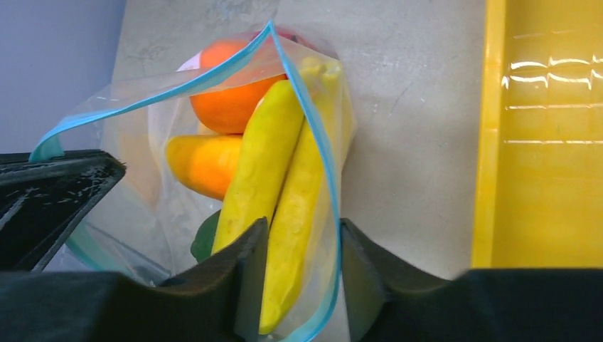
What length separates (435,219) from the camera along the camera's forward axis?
0.27 metres

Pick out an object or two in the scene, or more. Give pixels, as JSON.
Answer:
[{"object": "clear floppy plastic bag", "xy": [136, 142]}]

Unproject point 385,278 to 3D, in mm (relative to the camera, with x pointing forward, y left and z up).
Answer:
(76, -19, -25)

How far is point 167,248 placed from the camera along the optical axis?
1.404 ft

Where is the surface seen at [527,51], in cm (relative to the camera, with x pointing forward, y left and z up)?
(24.2, -17.5, 9.8)

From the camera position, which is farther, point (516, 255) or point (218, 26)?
point (218, 26)

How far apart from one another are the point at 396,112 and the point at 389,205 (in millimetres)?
88

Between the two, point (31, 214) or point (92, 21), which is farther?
point (92, 21)

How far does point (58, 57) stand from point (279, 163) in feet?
1.54

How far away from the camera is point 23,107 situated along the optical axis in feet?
1.43

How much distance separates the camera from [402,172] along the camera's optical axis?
28.6cm

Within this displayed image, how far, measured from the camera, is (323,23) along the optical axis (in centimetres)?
32.9

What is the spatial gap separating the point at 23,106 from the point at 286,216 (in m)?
0.47

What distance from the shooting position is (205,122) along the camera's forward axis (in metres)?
0.24

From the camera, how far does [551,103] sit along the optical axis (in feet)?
0.77

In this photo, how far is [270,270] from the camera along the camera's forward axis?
7.72 inches

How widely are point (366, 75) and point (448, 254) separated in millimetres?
182

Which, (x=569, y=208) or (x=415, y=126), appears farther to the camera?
(x=415, y=126)
